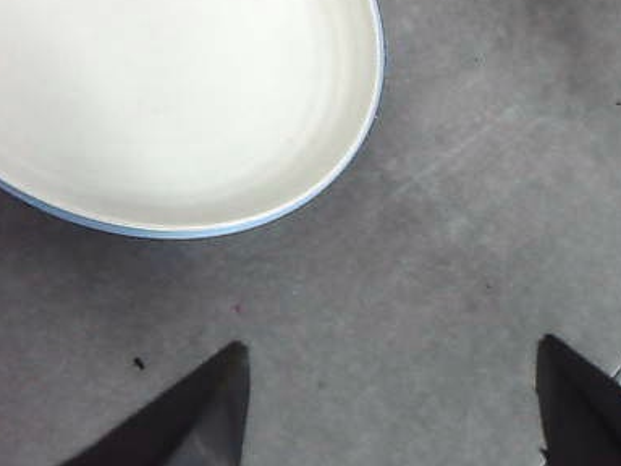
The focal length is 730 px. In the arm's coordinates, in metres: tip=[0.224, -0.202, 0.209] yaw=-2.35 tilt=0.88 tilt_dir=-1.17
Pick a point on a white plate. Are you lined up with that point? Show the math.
White plate: pixel (110, 7)
Going straight down, the gripper lands at: (188, 454)
Error right in the image ~ -0.056 m
Error up in the image ~ 0.174 m
Image right, in the arm's axes = (cos(yaw), sin(yaw)) = (cos(-2.35), sin(-2.35)) = (-0.703, -0.711)
Image up, in the arm's axes = (-sin(yaw), cos(yaw)) = (0.711, -0.703)
Move = error right * image right + error up * image up = -0.056 * (-0.703, -0.711) + 0.174 * (0.711, -0.703) = (0.163, -0.083) m
Goal = tip + move = (0.224, -0.202) + (0.163, -0.083) = (0.387, -0.285) m
Length of the move = sqrt(0.163**2 + (-0.083)**2) = 0.183 m
Lined up (within 0.02 m)? 0.183 >= 0.02, so no
